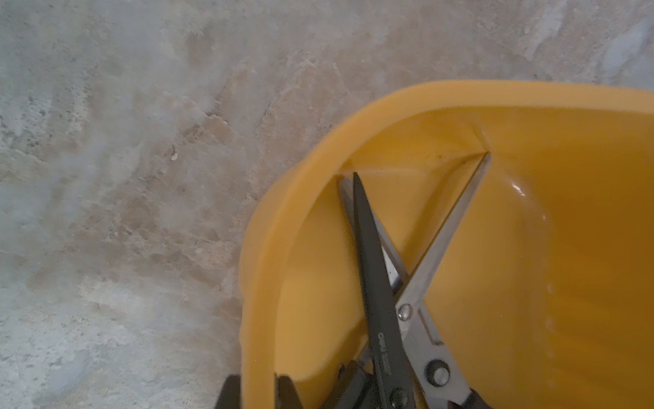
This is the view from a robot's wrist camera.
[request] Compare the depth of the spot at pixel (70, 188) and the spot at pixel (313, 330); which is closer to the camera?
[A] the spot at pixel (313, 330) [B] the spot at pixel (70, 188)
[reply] B
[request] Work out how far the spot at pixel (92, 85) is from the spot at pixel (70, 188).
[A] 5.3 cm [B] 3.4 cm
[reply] B
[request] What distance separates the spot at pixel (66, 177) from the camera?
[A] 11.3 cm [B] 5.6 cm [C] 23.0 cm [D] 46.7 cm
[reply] A
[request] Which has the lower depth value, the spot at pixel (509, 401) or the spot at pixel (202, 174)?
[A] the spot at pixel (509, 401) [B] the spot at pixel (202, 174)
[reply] B
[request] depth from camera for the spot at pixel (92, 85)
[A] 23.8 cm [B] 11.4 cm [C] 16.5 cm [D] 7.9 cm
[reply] B
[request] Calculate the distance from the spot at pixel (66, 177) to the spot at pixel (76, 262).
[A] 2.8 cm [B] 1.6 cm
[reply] A
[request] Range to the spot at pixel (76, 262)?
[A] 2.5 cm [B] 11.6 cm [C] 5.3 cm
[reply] B
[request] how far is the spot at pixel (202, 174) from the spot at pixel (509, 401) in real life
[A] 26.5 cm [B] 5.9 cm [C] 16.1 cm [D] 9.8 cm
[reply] C
